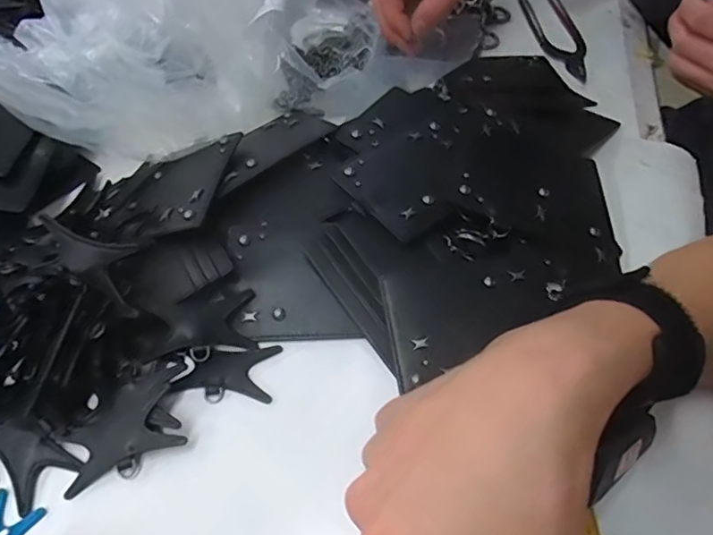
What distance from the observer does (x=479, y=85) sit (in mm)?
468

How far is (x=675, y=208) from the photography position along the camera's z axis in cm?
40.3

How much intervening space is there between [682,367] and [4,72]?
423mm

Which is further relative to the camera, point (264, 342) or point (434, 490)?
point (264, 342)

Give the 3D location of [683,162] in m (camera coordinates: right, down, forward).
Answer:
(0.264, -0.085, 0.438)

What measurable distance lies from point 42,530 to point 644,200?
0.428m

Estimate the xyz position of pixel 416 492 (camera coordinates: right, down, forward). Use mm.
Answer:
(23, 85, 208)

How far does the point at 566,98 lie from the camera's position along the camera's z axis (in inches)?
18.18

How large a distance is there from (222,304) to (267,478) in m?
0.105

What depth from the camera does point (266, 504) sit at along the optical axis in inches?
11.70

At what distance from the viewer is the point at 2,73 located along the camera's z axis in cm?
36.5

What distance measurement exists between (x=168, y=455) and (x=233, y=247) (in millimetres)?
130

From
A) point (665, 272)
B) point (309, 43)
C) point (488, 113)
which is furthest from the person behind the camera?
point (309, 43)

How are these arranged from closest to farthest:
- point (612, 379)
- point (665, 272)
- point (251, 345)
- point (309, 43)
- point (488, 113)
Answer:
point (612, 379) < point (665, 272) < point (251, 345) < point (488, 113) < point (309, 43)

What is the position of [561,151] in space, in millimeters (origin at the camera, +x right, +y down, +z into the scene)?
(148, -84, 398)

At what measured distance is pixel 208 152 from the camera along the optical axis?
0.414 meters

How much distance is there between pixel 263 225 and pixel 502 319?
0.163m

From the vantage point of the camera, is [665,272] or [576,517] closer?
[576,517]

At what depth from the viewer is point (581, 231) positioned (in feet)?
1.208

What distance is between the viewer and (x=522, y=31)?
0.559m

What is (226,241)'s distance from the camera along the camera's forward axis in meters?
0.365

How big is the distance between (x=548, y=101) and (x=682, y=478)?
29.5 cm

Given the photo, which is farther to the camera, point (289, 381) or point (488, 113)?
point (488, 113)
